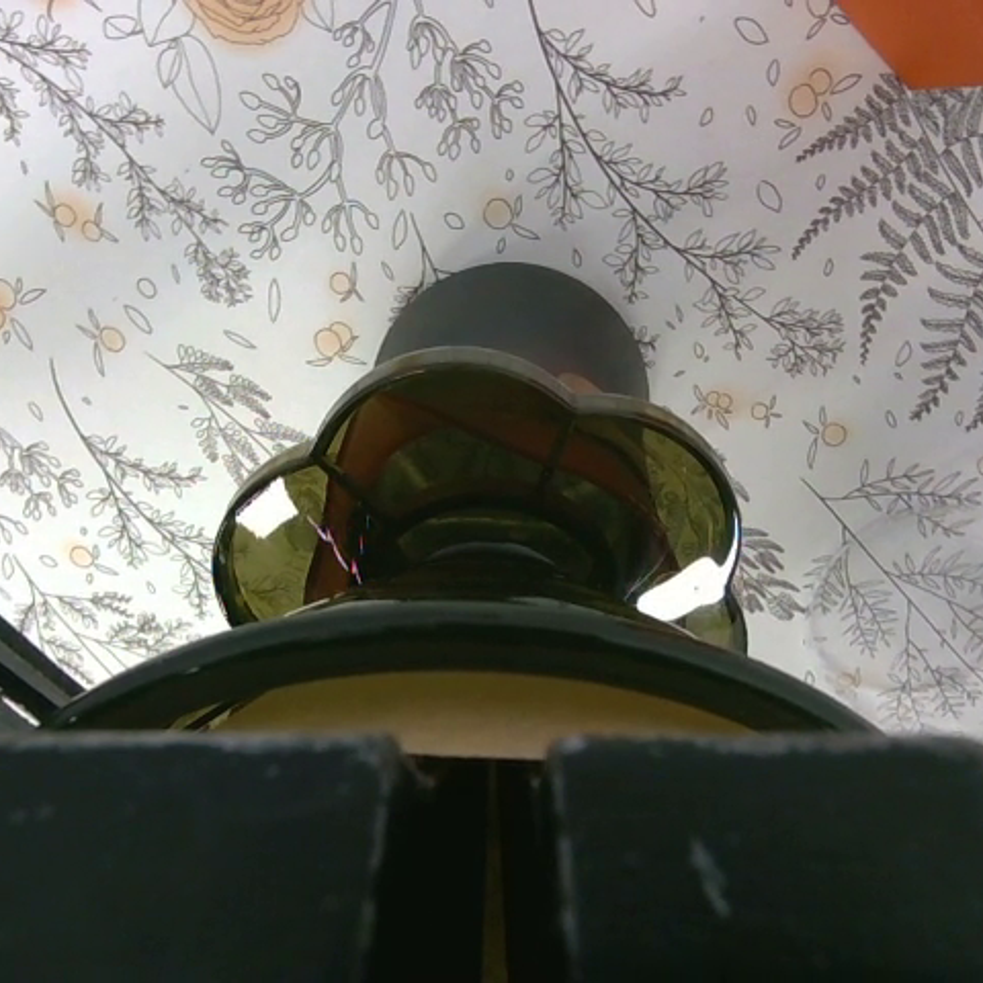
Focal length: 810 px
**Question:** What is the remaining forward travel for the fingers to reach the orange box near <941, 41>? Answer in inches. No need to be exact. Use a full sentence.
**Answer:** For the fingertips to be even with the orange box near <941, 41>, the arm must advance 5 inches.

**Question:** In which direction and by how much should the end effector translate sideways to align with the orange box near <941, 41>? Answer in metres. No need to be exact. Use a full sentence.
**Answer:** I need to move sideways to line up with the orange box near <941, 41>, and the move is 0.11 metres to the right.

